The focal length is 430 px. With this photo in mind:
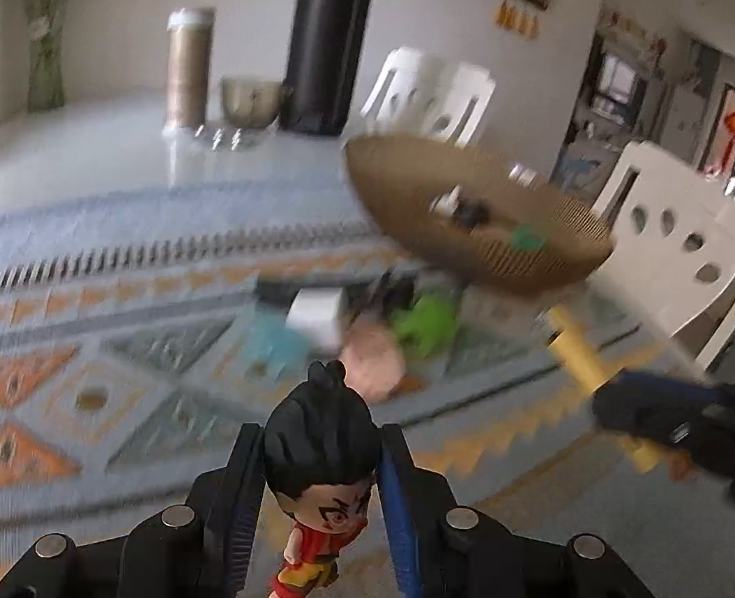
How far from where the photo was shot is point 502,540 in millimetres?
69

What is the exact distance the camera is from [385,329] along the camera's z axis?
269mm

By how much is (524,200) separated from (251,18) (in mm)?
787

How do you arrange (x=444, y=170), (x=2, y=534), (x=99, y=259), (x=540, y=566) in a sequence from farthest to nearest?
(x=444, y=170) → (x=99, y=259) → (x=2, y=534) → (x=540, y=566)

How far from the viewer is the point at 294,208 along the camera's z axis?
1.338 ft

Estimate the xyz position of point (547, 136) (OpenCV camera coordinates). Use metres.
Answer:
(0.748, -0.664, 1.557)

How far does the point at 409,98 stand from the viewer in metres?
0.914

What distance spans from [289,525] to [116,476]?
0.083 metres

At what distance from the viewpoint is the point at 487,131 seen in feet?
4.580

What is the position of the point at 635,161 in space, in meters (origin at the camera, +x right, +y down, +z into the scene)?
(0.524, -0.269, 0.681)

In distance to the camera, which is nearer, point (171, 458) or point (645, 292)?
point (171, 458)

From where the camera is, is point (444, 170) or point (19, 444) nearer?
point (19, 444)

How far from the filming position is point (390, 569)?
0.513ft

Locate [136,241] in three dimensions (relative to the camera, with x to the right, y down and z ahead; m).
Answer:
(-0.185, -0.049, 0.309)

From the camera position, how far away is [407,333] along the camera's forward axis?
0.267m

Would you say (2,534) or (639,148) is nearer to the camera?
(2,534)

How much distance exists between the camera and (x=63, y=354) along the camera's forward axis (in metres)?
0.202

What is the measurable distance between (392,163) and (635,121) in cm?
488.2

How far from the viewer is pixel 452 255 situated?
0.293 metres

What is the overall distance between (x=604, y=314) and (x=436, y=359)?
0.734ft

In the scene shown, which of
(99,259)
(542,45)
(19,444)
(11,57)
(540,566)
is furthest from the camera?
(542,45)

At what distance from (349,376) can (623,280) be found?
0.680 metres

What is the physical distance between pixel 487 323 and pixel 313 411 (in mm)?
243
